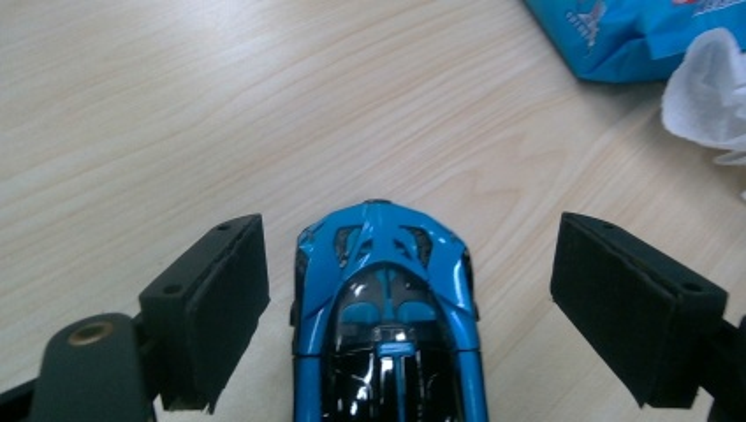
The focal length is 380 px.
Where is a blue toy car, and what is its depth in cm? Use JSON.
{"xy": [387, 361], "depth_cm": 10.2}
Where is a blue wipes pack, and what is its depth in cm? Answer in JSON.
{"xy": [623, 39], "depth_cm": 20.2}
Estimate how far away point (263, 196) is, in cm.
17.3
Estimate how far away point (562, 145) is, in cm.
20.9
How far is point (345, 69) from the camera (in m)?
0.214
